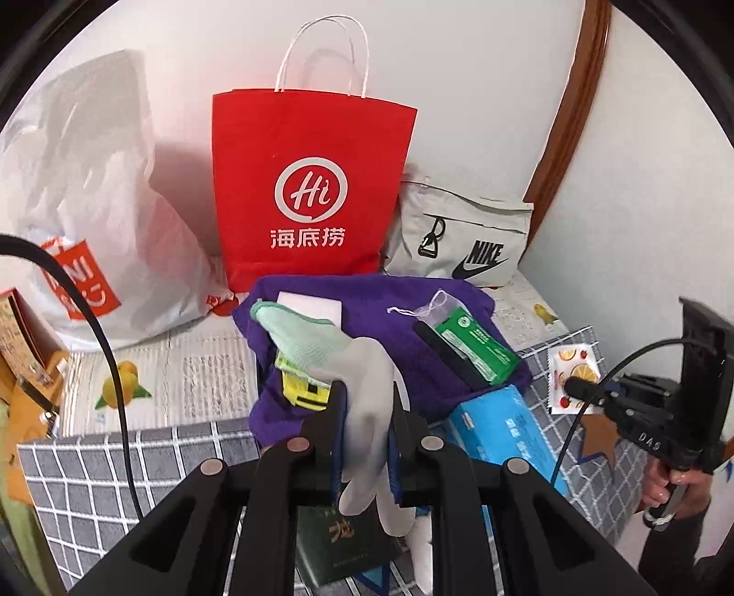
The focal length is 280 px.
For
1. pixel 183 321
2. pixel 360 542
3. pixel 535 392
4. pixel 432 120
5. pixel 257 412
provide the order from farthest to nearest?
pixel 432 120
pixel 535 392
pixel 183 321
pixel 257 412
pixel 360 542

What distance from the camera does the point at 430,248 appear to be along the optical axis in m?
0.42

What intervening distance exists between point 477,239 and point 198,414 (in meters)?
0.47

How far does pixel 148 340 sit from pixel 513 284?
689 millimetres

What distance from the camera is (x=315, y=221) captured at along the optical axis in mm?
332

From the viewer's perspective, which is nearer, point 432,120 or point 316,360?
point 316,360

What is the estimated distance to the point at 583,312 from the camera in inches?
22.77

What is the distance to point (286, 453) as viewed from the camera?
0.07m

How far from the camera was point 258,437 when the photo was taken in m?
0.23

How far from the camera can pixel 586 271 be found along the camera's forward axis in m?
0.55

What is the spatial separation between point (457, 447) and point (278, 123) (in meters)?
0.31

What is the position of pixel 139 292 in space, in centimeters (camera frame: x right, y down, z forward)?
(-22.8, -2.7, 22.1)

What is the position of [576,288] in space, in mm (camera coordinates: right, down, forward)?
(571, -80, 588)

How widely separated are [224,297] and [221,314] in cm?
2.9

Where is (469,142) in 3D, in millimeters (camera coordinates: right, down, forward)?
(220, -361, 466)

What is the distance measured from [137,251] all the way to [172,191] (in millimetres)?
221

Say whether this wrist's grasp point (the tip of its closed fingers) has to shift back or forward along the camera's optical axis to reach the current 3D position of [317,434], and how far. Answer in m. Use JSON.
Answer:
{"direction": "back", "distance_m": 0.045}

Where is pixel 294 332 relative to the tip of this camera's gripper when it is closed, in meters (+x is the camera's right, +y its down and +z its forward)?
(-0.036, -0.027, 0.019)

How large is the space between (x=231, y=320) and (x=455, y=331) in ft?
1.02

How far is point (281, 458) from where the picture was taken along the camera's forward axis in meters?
0.07

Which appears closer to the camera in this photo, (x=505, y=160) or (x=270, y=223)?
(x=270, y=223)

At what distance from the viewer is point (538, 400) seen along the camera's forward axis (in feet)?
1.16

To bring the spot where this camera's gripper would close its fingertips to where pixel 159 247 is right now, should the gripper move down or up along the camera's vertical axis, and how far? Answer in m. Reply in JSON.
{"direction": "up", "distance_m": 0.107}

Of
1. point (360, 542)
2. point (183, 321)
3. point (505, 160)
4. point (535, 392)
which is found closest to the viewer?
point (360, 542)

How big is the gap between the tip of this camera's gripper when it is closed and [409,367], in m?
0.23

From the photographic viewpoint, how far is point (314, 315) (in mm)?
331

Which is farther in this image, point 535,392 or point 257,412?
point 535,392
